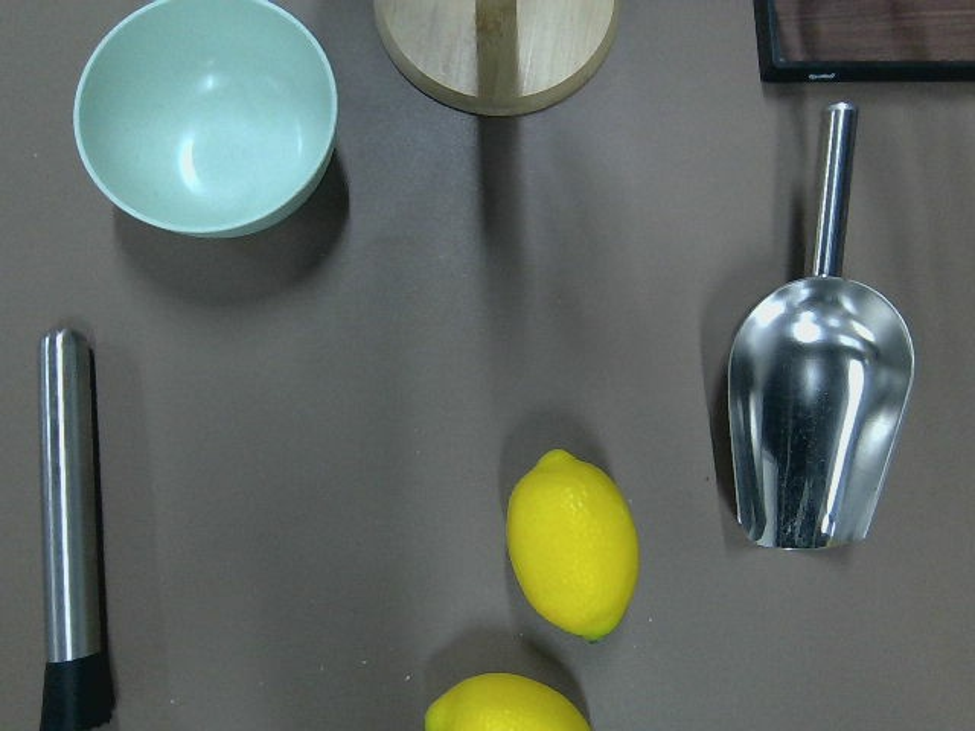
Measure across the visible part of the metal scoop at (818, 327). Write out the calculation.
Actual size ≈ 8.6 cm
Endpoints: (755, 310), (913, 354)
Size in pixels = √((913 - 755)² + (354 - 310)²) = 164 px
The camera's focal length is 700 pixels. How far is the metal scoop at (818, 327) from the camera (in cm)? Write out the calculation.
Distance = focal length × actual size / size in pixels = 700 × 8.6 / 164 = 36.7 cm
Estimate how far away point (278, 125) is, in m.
0.410
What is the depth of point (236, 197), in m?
0.405
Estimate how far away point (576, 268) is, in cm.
41.2
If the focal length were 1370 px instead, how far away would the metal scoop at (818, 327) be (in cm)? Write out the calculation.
Distance = focal length × actual size / size in pixels = 1370 × 8.6 / 164 = 71.8 cm
